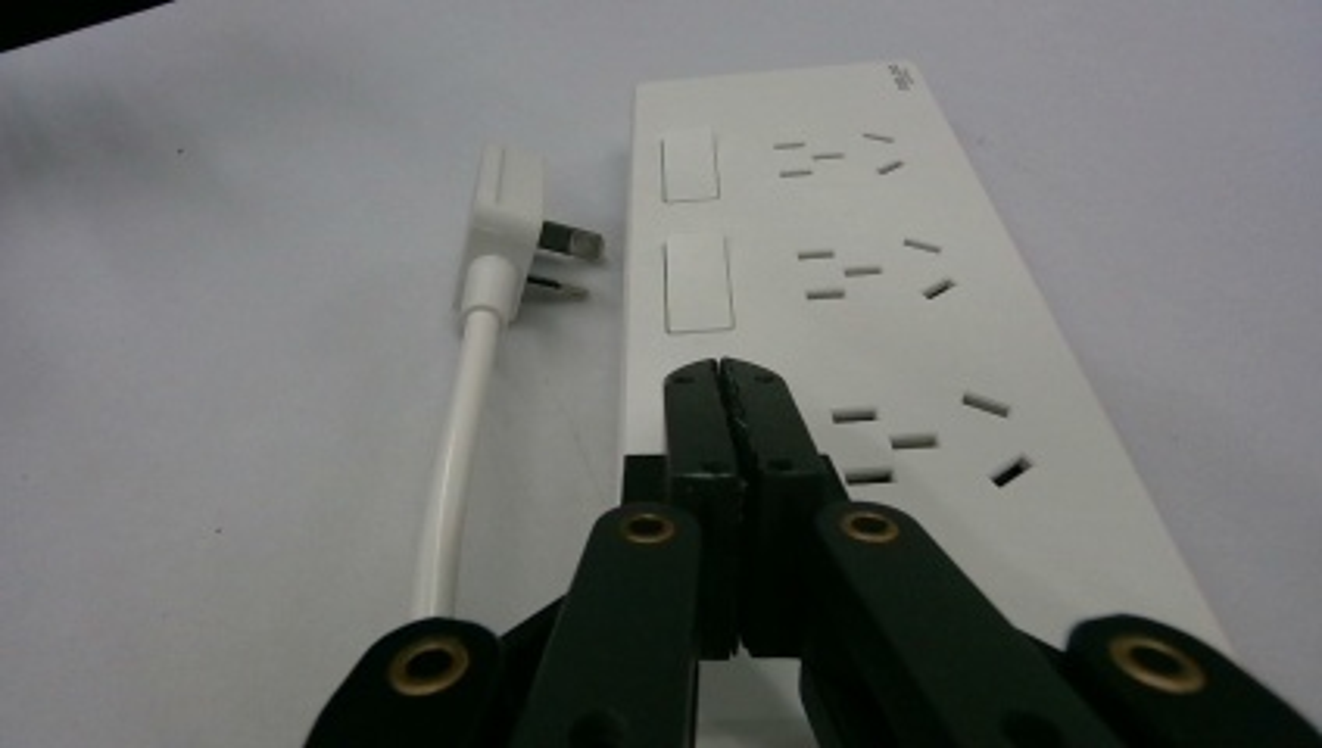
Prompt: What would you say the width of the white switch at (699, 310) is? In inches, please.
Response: Approximately 0.5 inches

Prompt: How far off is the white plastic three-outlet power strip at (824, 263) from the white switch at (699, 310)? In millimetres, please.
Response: Approximately 30 millimetres

